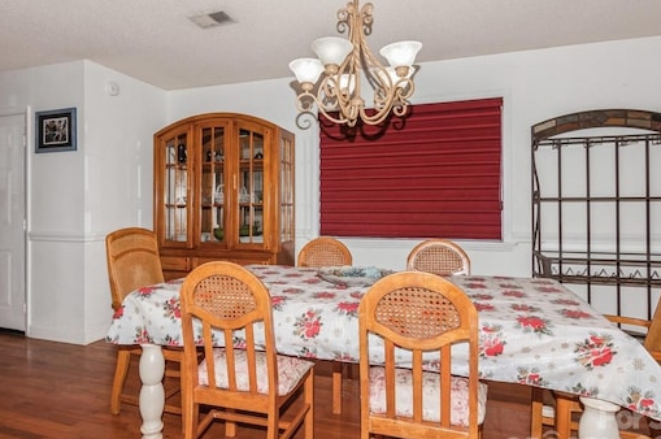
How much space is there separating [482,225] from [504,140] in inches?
27.1

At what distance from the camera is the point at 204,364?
5.83 ft

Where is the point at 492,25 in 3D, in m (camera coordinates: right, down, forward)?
(1.07, -1.28, 2.92)

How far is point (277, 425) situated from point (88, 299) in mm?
2630

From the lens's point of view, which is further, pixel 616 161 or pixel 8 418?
pixel 616 161

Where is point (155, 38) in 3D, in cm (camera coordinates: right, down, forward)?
(-124, -128, 307)

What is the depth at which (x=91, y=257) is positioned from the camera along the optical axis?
3.64 m

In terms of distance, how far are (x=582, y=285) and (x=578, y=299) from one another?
1.69 m

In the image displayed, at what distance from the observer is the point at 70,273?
3638 mm

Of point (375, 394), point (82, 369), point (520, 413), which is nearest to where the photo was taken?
point (375, 394)

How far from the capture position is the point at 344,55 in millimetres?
2054

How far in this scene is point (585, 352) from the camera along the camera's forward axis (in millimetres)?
1457

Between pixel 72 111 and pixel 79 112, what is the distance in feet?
0.27

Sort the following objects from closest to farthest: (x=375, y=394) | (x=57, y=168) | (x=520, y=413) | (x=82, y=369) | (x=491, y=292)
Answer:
(x=375, y=394) < (x=491, y=292) < (x=520, y=413) < (x=82, y=369) < (x=57, y=168)

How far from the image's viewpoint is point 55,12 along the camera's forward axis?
8.60 feet

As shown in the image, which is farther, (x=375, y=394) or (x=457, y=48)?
(x=457, y=48)

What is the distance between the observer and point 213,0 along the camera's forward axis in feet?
8.24

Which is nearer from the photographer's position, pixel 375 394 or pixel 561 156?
pixel 375 394

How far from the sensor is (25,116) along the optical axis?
376 centimetres

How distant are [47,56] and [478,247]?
3.74 m

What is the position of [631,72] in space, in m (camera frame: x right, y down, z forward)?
(2.16, -1.06, 3.22)

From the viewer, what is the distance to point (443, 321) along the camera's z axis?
4.61 feet

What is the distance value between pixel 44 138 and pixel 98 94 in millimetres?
591
